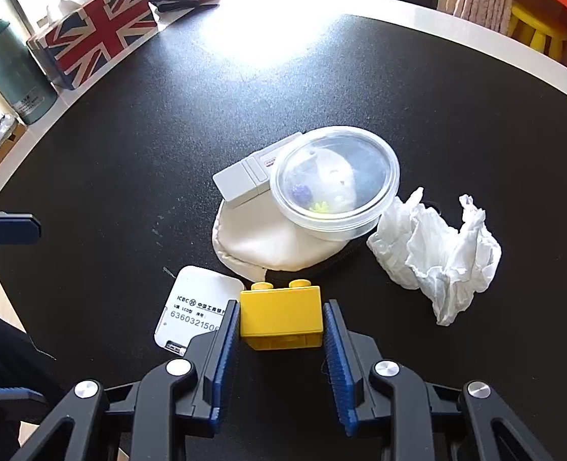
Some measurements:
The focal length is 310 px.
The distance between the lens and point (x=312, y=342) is 12.1 cm.
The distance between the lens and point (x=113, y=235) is 18.8 cm.
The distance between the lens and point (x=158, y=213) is 19.1 cm.
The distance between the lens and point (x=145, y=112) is 25.0 cm.
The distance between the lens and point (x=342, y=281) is 15.4 cm.
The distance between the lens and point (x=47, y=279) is 17.9 cm.
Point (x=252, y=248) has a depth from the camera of 15.1 cm.
